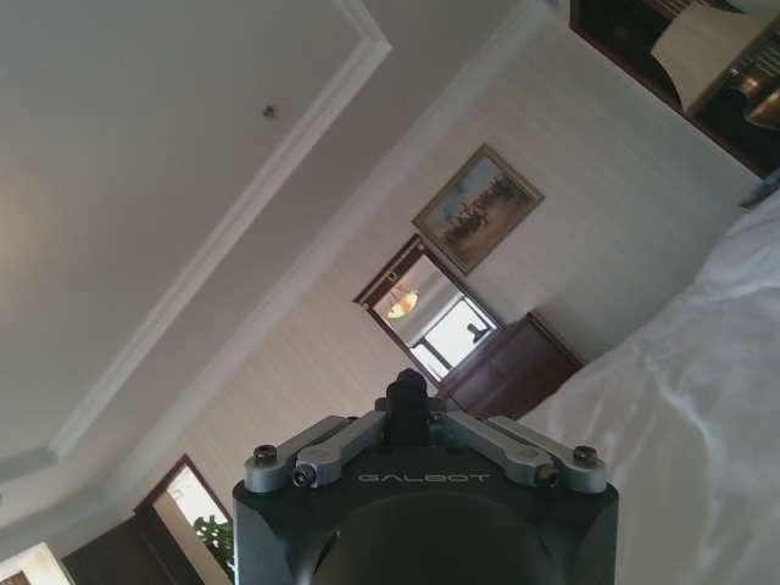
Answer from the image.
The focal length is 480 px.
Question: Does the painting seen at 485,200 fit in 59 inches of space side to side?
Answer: Yes

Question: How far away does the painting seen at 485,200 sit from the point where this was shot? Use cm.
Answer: 348.6 centimetres

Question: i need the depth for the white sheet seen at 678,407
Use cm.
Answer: 69.6 centimetres

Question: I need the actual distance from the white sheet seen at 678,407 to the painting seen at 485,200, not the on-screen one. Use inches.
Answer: 115.7 inches

